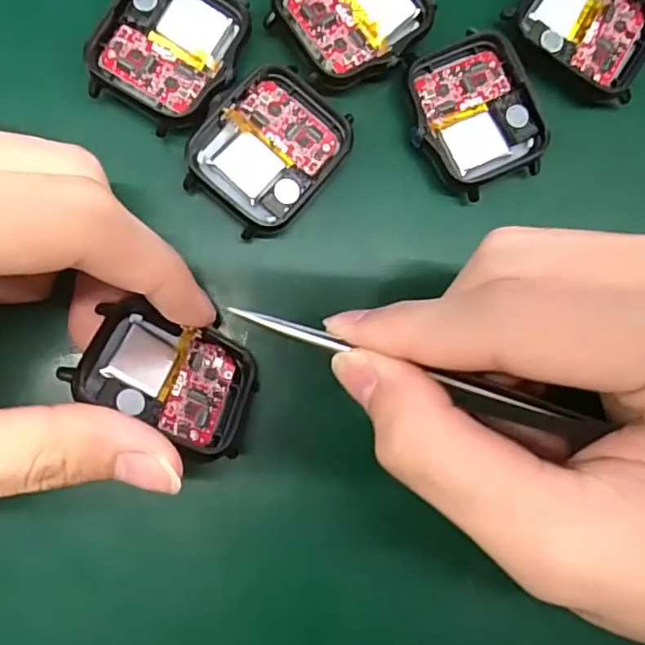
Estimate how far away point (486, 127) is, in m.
0.18
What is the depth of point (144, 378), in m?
0.15
